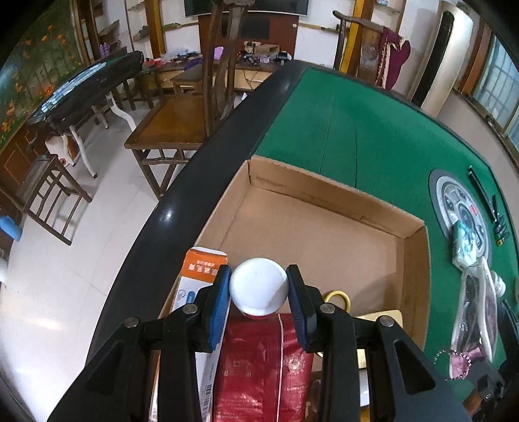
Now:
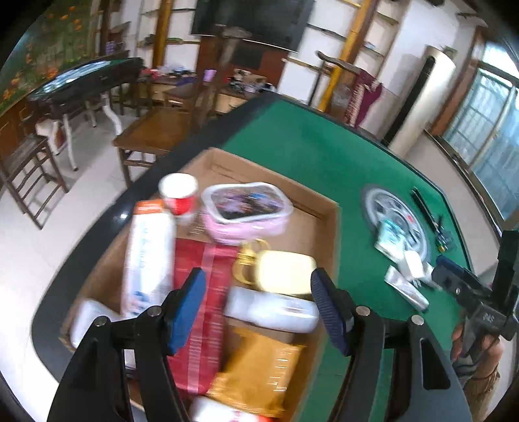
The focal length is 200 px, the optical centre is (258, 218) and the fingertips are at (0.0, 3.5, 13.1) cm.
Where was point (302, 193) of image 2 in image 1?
[385, 212]
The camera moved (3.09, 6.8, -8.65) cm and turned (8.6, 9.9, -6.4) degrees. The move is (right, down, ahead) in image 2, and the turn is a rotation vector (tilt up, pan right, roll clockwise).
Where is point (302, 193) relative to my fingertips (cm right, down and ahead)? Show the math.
Match in image 1: (385, 212)
Lens distortion: noticeable, but triangulation still works here
With the camera's turn undone = (385, 212) rotated by (-8.6, -9.9, 6.4) degrees = (340, 253)
Shift in y = 253 - 193 = 60 px
Pixels from centre = 253 - 218 = 35 px
Depth = (focal length * move down - pixels from centre * move ahead) / shift = (200 * 6.8 - 35 * (-8.65)) / 60 = (1360 - (-302.75)) / 60 = 1662.75 / 60 = 27.7 cm
Right of the camera ~ 6.3 cm
Down from the camera ~ -3.5 cm
Offset = (right, down, depth) - fingertips = (6.3, -3.5, 27.7) - (0.0, 3.5, 13.1) = (6.3, -7.0, 14.6) cm
Between the fingers? no
